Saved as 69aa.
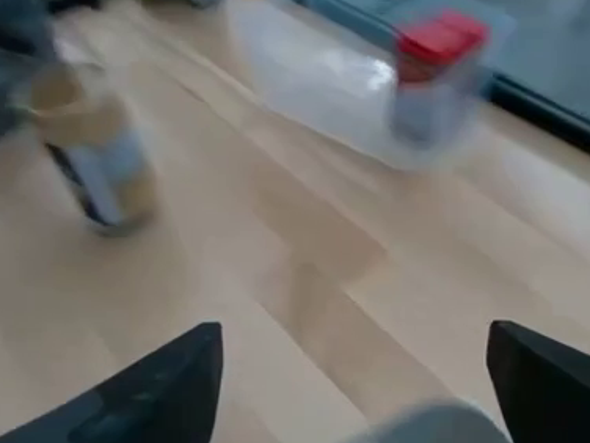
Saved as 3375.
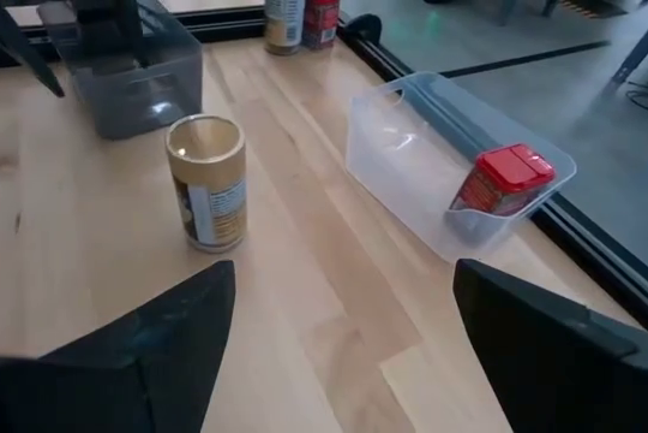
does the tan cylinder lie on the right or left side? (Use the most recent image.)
left
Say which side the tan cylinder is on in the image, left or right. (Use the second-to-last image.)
left
